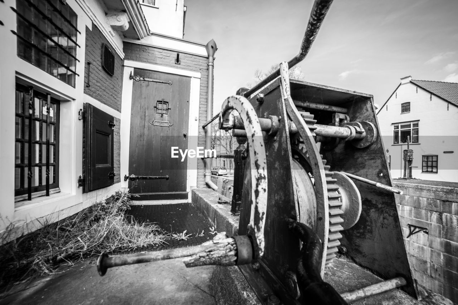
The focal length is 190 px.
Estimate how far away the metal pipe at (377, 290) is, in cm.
106.2
